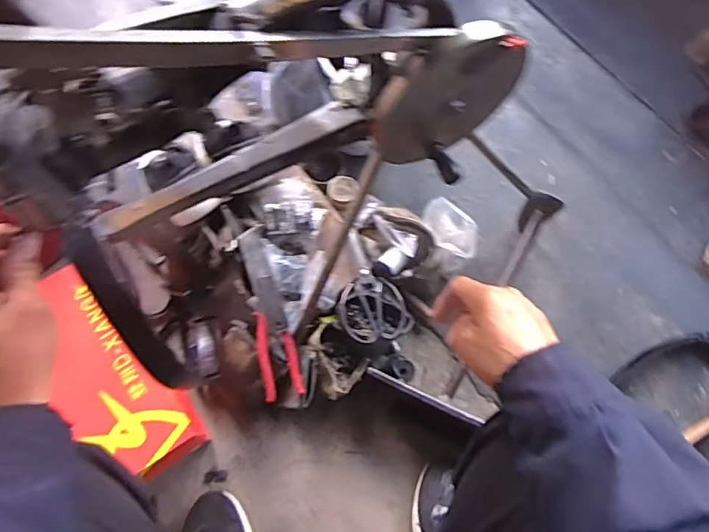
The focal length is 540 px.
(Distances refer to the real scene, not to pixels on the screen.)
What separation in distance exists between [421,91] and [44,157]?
0.29 metres

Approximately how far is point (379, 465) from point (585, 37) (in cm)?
88.2

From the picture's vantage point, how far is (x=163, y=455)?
0.68 metres

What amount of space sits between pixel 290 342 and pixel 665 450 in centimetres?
49.9

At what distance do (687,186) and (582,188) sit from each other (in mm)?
209

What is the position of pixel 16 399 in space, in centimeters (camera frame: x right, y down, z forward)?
(-23.1, 9.1, 38.5)

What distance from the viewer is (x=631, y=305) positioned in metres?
0.86

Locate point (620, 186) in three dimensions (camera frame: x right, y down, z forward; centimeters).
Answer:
(50.2, -15.1, 98.0)

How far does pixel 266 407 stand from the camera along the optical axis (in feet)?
2.58

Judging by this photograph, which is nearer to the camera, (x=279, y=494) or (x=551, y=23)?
(x=279, y=494)

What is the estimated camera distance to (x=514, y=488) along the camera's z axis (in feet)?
1.34

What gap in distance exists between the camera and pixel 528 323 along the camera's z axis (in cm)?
41.3

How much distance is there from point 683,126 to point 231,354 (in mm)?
903

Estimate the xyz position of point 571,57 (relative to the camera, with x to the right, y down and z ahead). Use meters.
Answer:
(0.424, -0.407, 1.013)

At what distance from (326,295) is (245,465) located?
263mm

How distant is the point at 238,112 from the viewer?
97.7 centimetres

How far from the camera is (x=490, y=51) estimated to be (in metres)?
0.45

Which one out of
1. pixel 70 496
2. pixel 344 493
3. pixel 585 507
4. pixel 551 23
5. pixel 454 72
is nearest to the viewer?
pixel 585 507

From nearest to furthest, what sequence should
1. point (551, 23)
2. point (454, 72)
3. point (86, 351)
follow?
point (454, 72) → point (86, 351) → point (551, 23)

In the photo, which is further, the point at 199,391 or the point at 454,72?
the point at 199,391

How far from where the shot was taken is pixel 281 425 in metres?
0.79

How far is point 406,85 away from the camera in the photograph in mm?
452

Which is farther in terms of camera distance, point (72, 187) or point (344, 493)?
point (344, 493)
